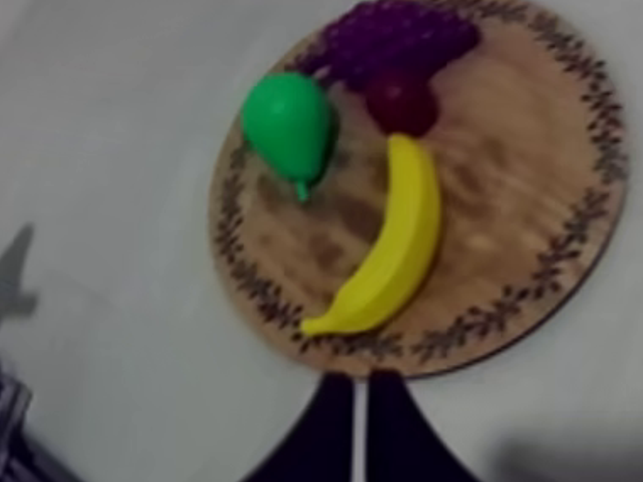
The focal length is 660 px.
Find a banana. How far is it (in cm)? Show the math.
Pixel: (390, 247)
Edges: (347, 334), (432, 155)
Span in the image = sqrt((432 - 347)^2 + (334 - 155)^2) = 198 px
Physical span ≈ 12.3 cm
Distance from the camera = focal length * physical span / span in the image = 660 * 12.3 / 198 = 41.0 cm
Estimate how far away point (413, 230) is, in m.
0.381
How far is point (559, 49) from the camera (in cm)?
41.5
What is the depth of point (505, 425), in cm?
35.8
